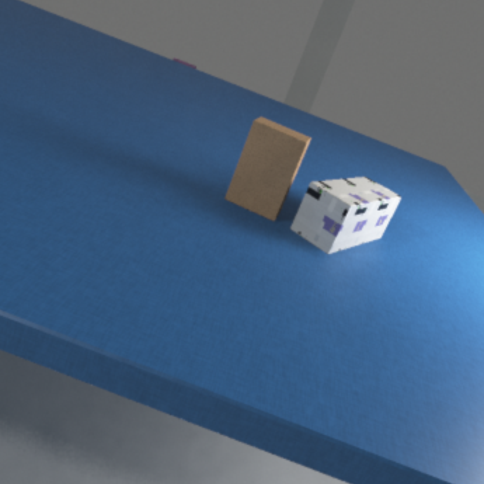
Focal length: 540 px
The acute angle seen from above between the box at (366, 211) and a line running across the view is 49°.
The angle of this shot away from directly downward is 65°.
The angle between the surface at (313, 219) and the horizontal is 90°.
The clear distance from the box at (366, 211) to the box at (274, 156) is 21 mm.
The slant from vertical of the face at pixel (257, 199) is 0°.
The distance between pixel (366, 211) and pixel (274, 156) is 123 mm.
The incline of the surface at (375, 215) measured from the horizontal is 90°.
